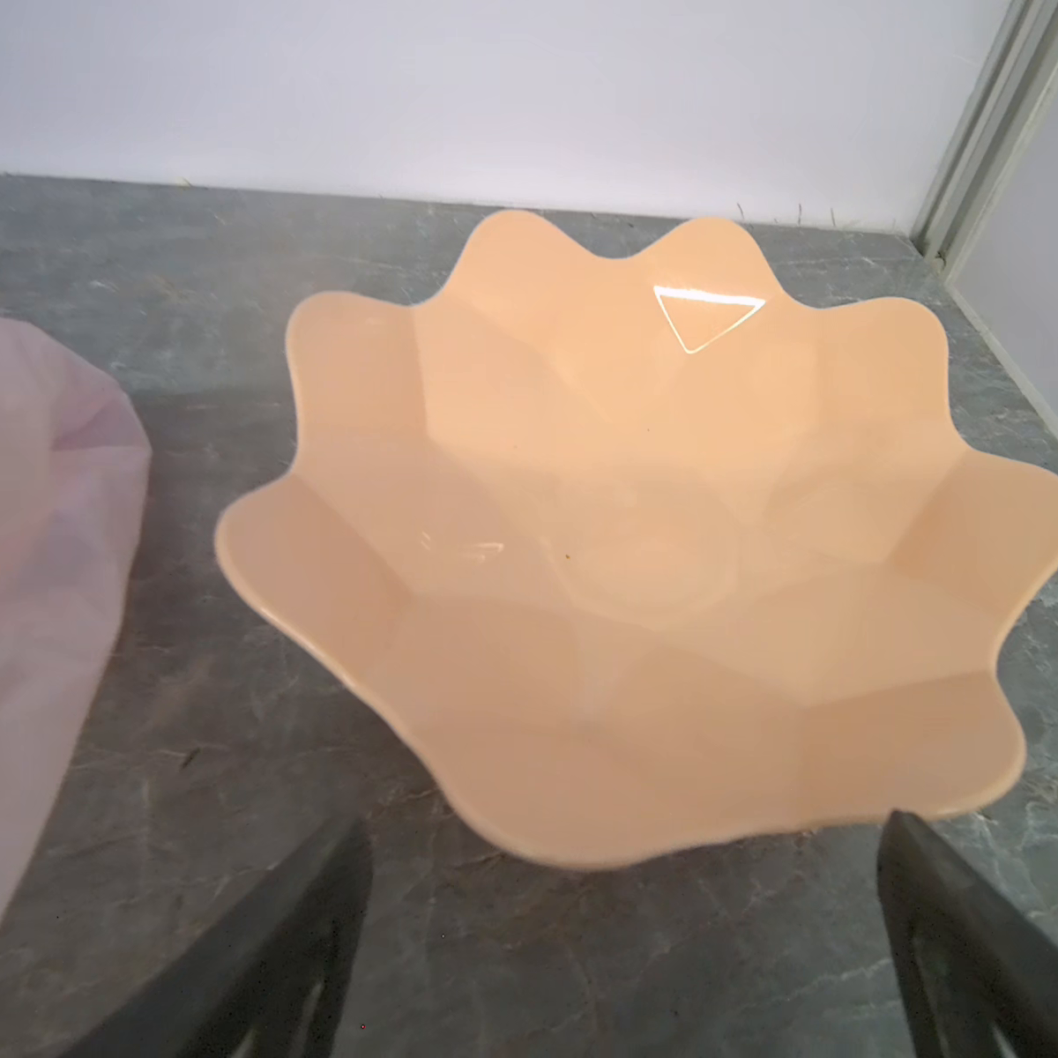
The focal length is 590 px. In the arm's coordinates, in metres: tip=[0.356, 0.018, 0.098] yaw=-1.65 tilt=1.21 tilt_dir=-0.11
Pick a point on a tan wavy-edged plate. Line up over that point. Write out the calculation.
Tan wavy-edged plate: pixel (637, 548)
Spot straight below the gripper: (595, 951)
Error right in the picture ≈ 0.012 m
Error up in the picture ≈ 0.115 m
Picture right, in the arm's axes = (cos(yaw), sin(yaw)) = (cos(-1.65), sin(-1.65)) = (-0.079, -0.997)
Picture up, in the arm's axes = (-sin(yaw), cos(yaw)) = (0.997, -0.079)
Move = error right × picture right + error up × picture up = 0.012 × (-0.079, -0.997) + 0.115 × (0.997, -0.079) = (0.114, -0.021) m
New position = tip + move = (0.356, 0.018) + (0.114, -0.021) = (0.470, -0.003) m
Length of the move = √(0.114² + (-0.021)²) = 0.116 m
Already lined up (within 0.02 m)? 0.116 ≥ 0.02, so no
